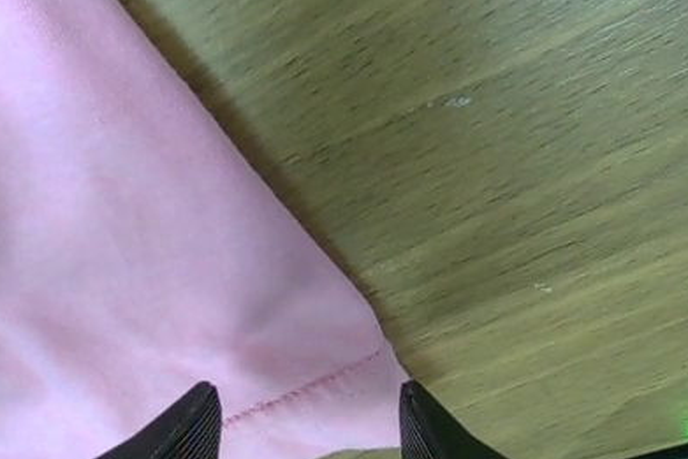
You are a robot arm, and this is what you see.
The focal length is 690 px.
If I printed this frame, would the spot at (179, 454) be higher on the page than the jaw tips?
No

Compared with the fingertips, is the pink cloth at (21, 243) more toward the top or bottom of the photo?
Top

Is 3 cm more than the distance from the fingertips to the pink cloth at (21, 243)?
No

